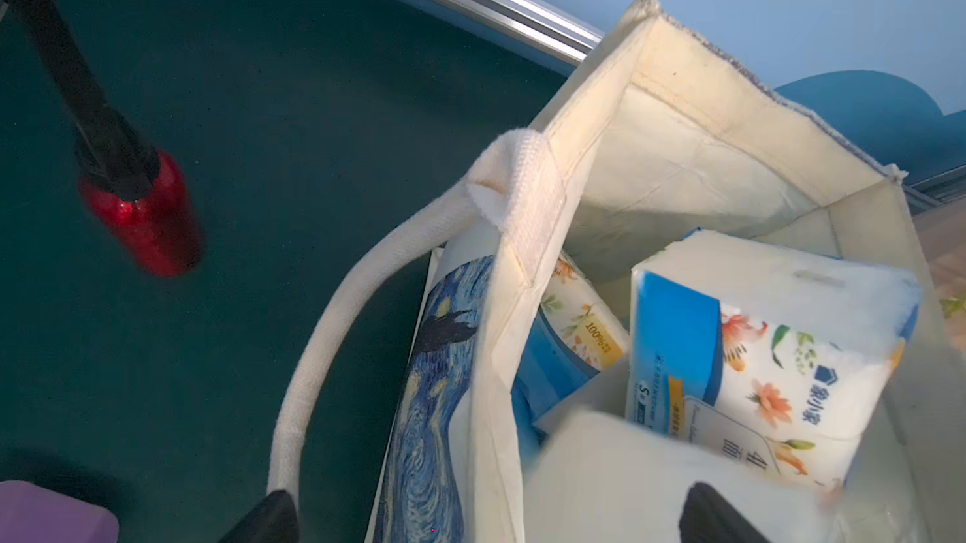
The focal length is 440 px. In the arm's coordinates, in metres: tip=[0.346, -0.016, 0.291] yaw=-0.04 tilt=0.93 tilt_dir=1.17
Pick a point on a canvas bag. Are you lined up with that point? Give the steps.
Canvas bag: at (661, 147)
Going straight down, the gripper lands at: (334, 445)
Offset right in the image ≈ 0.112 m
Offset up in the image ≈ 0.132 m
Image right, in the arm's axes = (cos(yaw), sin(yaw)) = (cos(-0.04), sin(-0.04)) = (0.999, -0.040)
Image up, in the arm's axes = (-sin(yaw), cos(yaw)) = (0.040, 0.999)
Move = offset right × image right + offset up × image up = 0.112 × (0.999, -0.040) + 0.132 × (0.040, 0.999) = (0.117, 0.127) m
Goal = tip + move = (0.346, -0.016) + (0.117, 0.127) = (0.463, 0.111) m
Length of the move = √(0.117² + 0.127²) = 0.173 m
Lined up (within 0.02 m)? 0.173 ≥ 0.02, so no
